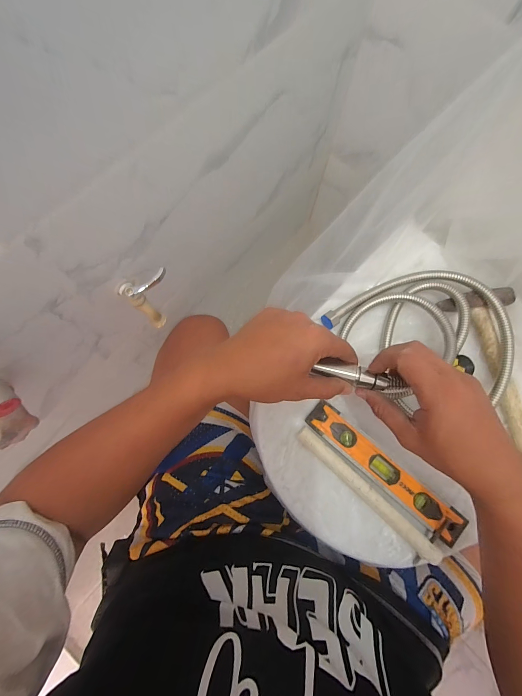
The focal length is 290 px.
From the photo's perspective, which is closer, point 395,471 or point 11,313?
point 11,313

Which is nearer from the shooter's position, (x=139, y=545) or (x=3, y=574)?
(x=3, y=574)

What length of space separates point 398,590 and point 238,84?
684 mm

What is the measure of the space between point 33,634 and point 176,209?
1.493 ft

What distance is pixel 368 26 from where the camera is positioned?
0.448m

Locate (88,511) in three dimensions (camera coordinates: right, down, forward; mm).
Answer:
(-162, 154, 276)

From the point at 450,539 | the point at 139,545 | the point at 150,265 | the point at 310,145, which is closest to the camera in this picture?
the point at 450,539

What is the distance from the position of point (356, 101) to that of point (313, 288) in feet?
1.370

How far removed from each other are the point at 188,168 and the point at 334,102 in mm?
358

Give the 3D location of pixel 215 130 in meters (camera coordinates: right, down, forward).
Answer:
(-0.058, -0.277, 0.375)

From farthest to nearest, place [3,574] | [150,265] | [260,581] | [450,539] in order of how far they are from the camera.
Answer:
[150,265], [450,539], [260,581], [3,574]

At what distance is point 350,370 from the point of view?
0.303 m

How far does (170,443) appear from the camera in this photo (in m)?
0.284

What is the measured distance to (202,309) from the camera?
734 mm

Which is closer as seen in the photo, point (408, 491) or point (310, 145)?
point (408, 491)

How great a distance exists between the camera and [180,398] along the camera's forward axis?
0.250 m

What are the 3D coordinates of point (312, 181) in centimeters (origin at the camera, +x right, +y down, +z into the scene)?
(12.6, -40.8, 71.8)

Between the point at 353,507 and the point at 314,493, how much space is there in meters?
0.052

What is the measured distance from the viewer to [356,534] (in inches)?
14.39

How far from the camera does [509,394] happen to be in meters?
0.374

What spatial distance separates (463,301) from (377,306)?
0.339 feet

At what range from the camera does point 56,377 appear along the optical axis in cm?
48.4

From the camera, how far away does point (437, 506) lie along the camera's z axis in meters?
0.356
